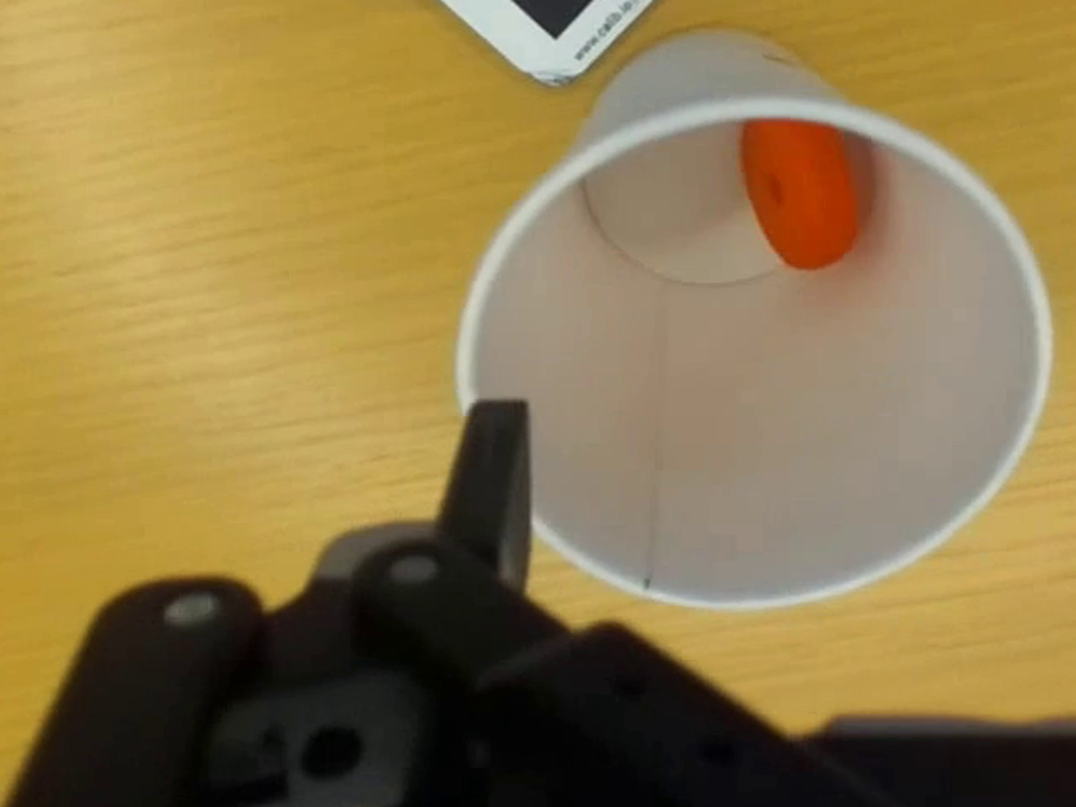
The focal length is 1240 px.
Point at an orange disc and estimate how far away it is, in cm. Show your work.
Position in the image: (799, 198)
Opposite edges: (748, 198), (859, 188)
Span in pixels = √((859 - 748)² + (198 - 188)²) = 111 px
Real span ≈ 2.4 cm
Depth = focal length × real span / span in pixels = 1240 × 2.4 / 111 = 26.8 cm
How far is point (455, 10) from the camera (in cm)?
26.7
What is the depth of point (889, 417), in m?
0.23
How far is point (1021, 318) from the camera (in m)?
0.19
